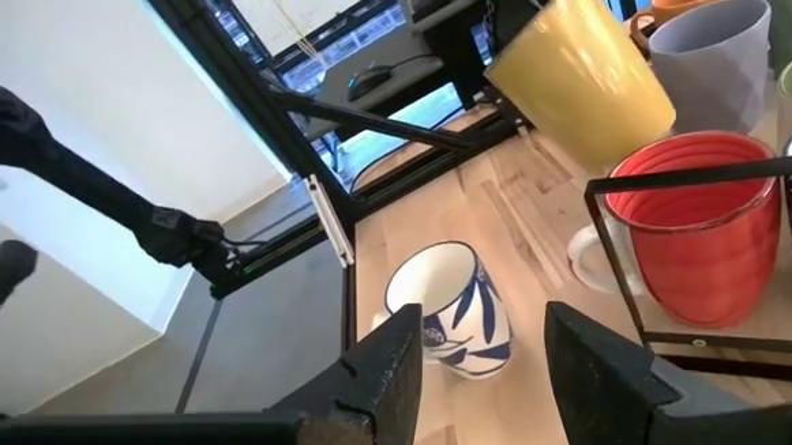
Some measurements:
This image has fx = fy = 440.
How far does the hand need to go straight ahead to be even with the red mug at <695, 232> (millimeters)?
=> Roughly 109 millimeters ahead of the tips.
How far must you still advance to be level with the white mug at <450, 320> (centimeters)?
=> Approx. 19.4 centimeters.
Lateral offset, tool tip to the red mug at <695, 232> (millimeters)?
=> 113 millimeters right.
